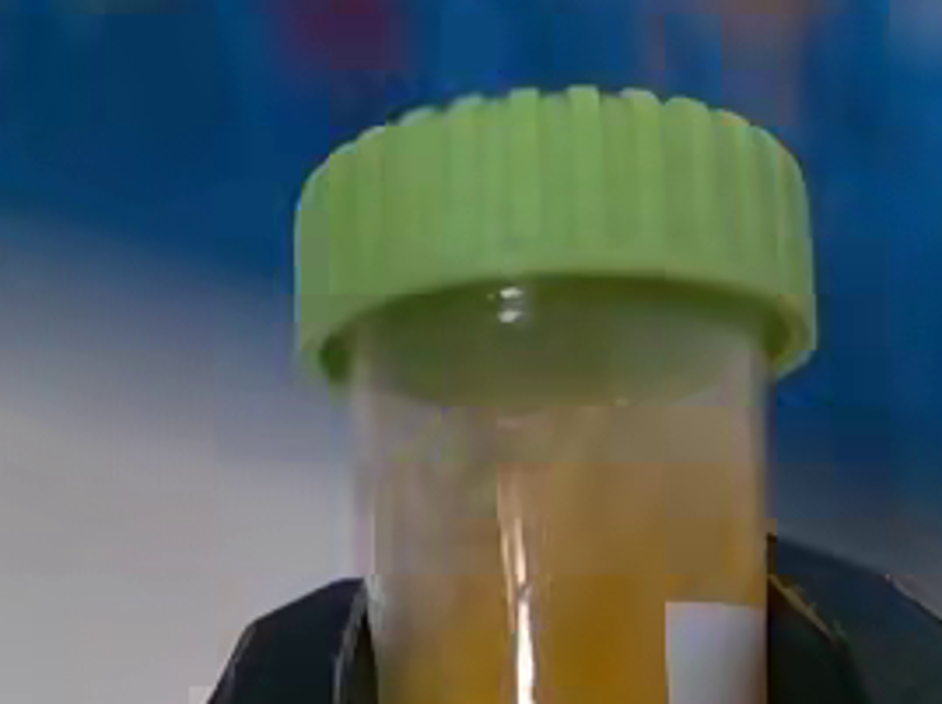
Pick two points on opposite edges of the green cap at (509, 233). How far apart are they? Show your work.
True size ≈ 3.1 cm
Endpoints: (301, 237), (808, 229)
Size in pixels = sqrt((808 - 301)^2 + (237 - 229)^2) = 507 px
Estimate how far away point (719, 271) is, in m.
0.079
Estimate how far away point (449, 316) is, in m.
0.081
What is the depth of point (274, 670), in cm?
8.2
